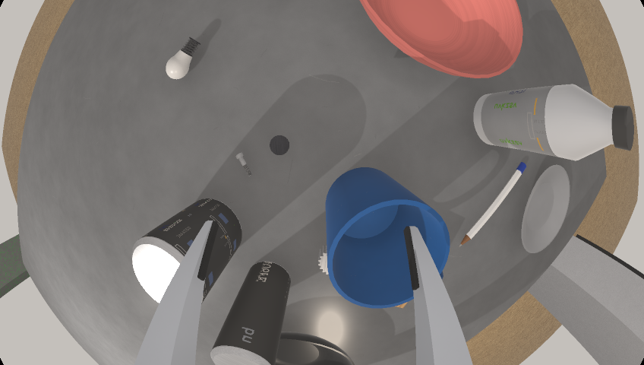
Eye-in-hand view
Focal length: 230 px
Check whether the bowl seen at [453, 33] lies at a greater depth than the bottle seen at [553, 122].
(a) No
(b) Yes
b
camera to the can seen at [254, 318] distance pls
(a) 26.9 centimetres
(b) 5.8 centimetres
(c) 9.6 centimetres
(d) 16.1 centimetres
d
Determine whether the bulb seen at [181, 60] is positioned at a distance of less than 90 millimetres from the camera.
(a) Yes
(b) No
b
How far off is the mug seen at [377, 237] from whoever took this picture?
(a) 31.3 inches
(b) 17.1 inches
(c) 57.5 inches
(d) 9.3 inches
d
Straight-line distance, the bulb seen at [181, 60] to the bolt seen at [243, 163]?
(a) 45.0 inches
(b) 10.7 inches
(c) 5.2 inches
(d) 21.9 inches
c
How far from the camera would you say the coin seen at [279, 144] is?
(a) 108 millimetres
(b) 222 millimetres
b
